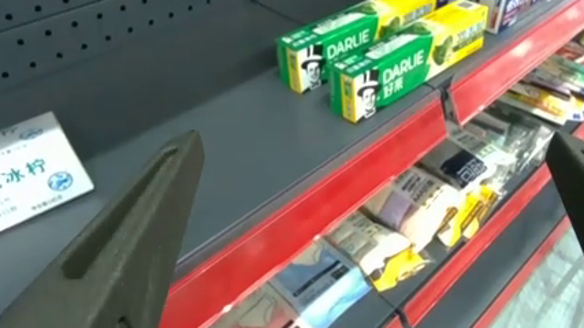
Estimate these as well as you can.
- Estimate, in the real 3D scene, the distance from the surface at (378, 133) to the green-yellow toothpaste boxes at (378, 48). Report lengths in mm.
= 76
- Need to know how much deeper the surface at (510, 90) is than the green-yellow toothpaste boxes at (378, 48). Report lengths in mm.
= 657
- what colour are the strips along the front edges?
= red
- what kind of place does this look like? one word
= store
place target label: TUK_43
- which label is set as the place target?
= TUK_43
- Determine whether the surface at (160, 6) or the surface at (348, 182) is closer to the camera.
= surface at (348, 182)
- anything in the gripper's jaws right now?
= no, it's empty
